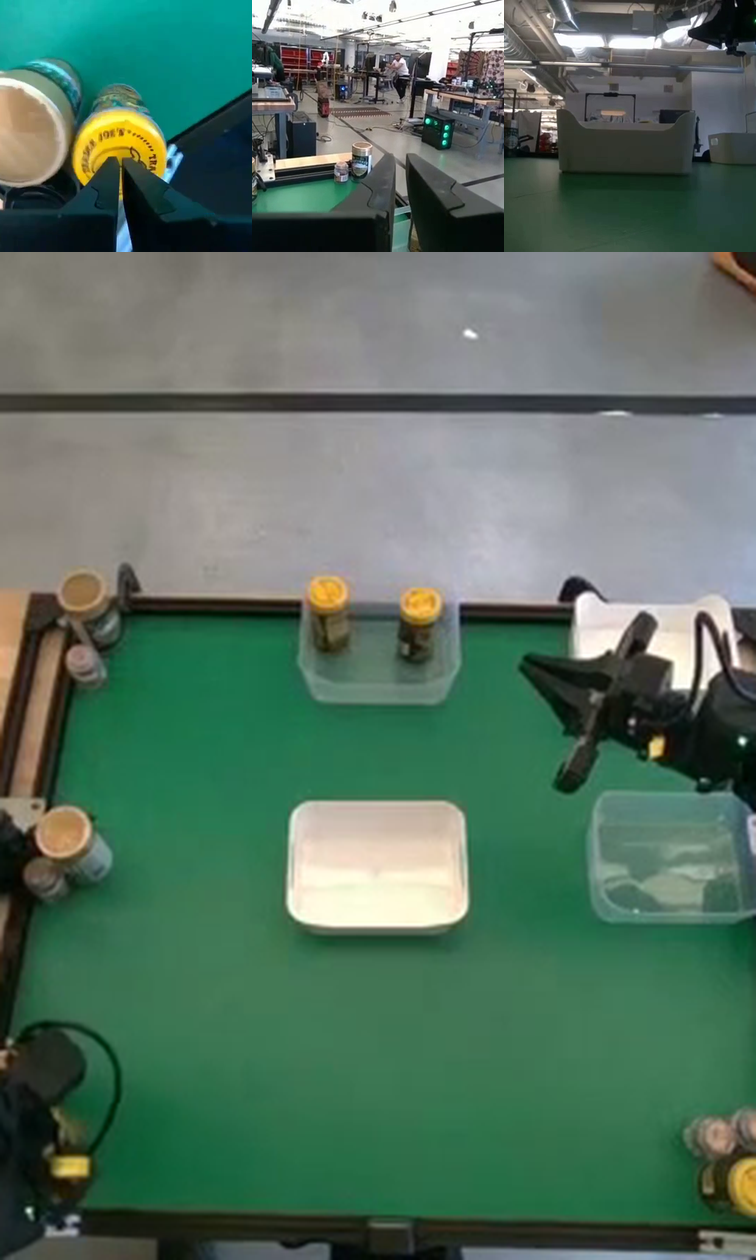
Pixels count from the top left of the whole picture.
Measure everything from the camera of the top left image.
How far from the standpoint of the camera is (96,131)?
0.106m

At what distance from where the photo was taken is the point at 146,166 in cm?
11.2

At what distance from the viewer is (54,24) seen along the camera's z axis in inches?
7.25

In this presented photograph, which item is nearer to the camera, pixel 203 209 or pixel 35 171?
pixel 203 209

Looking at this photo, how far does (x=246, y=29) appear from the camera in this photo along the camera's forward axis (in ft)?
0.665

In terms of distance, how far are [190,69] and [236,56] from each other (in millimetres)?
40

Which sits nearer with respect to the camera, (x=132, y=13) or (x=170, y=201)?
(x=170, y=201)

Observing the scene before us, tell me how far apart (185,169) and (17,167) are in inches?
7.55

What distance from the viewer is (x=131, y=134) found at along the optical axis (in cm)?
10.8

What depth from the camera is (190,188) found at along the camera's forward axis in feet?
0.878

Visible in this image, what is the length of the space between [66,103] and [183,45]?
0.435ft

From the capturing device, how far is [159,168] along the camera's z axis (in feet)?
0.375

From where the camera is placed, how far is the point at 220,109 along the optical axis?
231 mm

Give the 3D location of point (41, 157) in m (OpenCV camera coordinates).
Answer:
(-0.041, 0.016, 0.106)

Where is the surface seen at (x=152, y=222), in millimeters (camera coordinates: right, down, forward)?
(7, 26, 63)

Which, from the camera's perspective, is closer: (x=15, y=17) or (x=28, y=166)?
(x=28, y=166)

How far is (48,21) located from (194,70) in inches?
5.28

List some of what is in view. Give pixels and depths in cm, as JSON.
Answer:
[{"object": "tan-capped jar", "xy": [10, 129], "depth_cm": 10.0}, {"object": "yellow-capped jar", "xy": [120, 148], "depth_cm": 10.8}]
